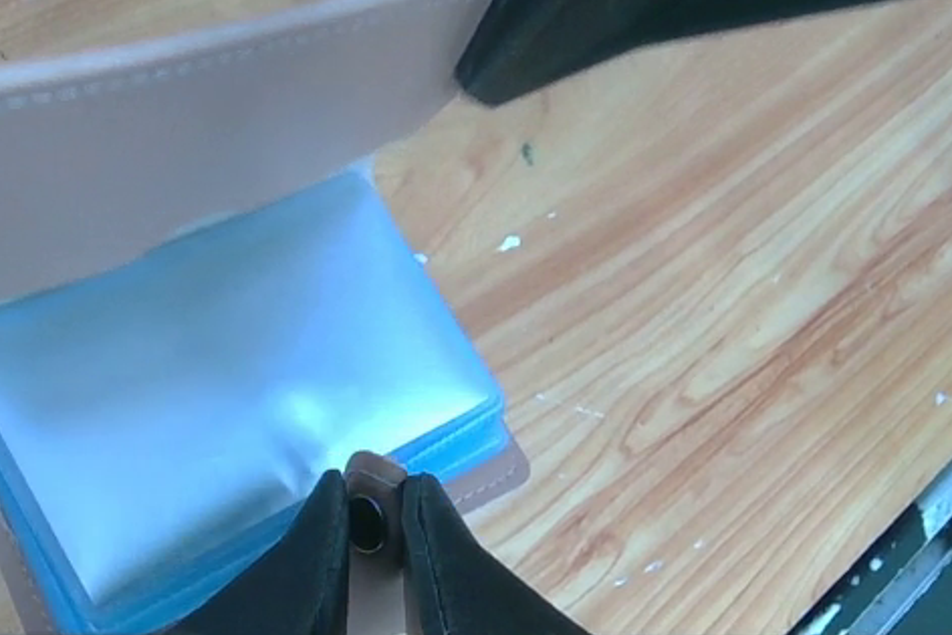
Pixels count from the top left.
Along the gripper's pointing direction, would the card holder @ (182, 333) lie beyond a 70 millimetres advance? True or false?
false
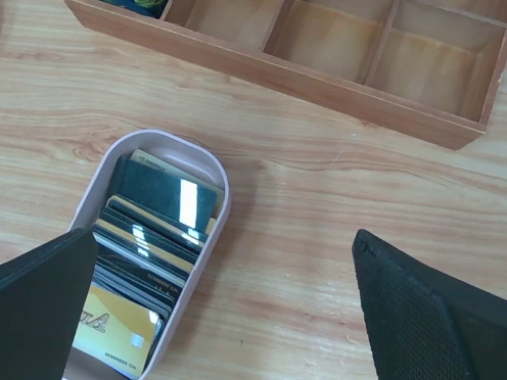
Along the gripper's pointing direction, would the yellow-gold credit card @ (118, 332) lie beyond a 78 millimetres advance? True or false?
false
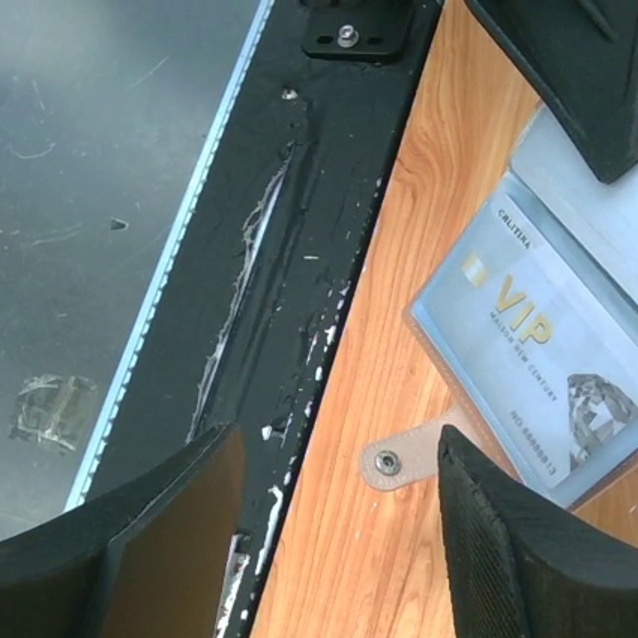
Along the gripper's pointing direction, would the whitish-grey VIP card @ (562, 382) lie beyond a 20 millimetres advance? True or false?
true
